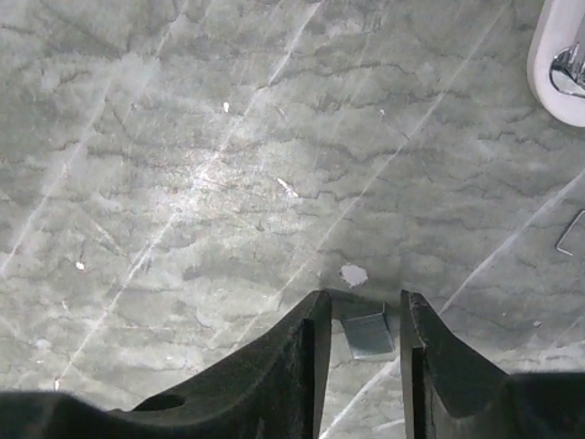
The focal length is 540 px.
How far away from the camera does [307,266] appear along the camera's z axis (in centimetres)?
14.9

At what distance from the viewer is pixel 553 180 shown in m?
0.13

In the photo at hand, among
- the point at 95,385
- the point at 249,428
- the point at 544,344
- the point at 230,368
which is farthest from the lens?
the point at 95,385

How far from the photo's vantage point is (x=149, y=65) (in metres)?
0.13

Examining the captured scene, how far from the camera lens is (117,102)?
138mm

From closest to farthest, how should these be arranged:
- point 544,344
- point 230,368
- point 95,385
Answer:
point 230,368 < point 544,344 < point 95,385

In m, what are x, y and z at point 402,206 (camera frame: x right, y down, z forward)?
(0.029, -0.003, 0.137)

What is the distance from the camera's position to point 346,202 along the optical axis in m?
0.14

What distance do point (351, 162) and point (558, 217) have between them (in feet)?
0.18

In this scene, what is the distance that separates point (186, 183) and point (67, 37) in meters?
0.04

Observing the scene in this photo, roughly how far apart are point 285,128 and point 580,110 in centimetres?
6.9

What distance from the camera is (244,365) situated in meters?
0.09

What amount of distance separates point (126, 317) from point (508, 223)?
0.11 m

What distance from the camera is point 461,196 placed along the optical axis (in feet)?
0.44

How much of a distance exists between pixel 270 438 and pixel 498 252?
0.09m

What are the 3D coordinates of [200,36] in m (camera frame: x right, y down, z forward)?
(-0.020, -0.041, 0.128)

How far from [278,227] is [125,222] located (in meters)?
0.04

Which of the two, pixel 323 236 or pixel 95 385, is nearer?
pixel 323 236

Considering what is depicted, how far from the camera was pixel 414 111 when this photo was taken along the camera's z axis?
126 mm

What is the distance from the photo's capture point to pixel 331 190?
0.14m

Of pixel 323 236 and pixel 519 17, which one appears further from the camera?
pixel 323 236

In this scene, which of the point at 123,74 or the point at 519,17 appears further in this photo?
the point at 123,74

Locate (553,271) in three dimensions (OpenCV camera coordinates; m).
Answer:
(0.072, 0.014, 0.137)
